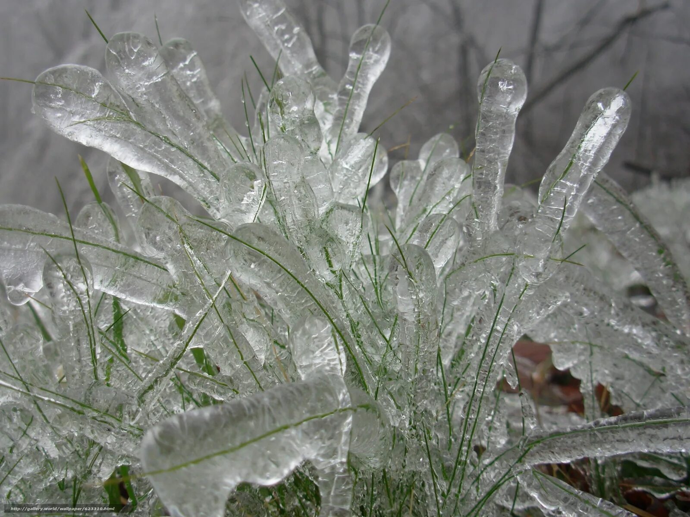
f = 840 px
### What's the range from the camera to the white ice coating at (573, 176)? A rough figure will do.
24 cm

### depth from camera for the flattened ice leaf shape at (134, 116)
A rough figure will do.
25 cm

### What's the straight distance from the white ice coating at (573, 176) over to the flattened ice leaf shape at (134, 116)? A rough figure will do.
13 cm

### Find the real distance, not the image one, between the spot at (93, 417) and the spot at (368, 349). A rough figure will do.
8 cm

### How far off is the spot at (368, 349) from whoever took this picture? A rough figure will do.
24 cm

### Camera-to-spot at (145, 284) range? A rough figure will do.
23 cm

### Give me the range from the camera to the spot at (93, 417). A rough figure will do.
22 cm

